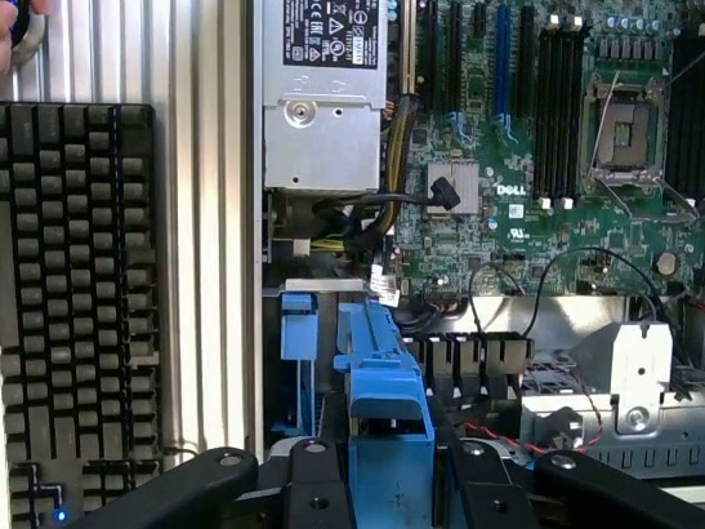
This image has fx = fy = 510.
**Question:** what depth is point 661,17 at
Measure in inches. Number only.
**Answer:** 17.7

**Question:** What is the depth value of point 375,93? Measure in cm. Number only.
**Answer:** 27.6

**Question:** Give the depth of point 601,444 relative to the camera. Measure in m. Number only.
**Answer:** 0.391

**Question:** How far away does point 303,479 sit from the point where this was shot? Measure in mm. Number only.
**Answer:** 95

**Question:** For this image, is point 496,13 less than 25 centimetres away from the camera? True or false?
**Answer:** False.

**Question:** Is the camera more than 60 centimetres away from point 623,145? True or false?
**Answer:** False.

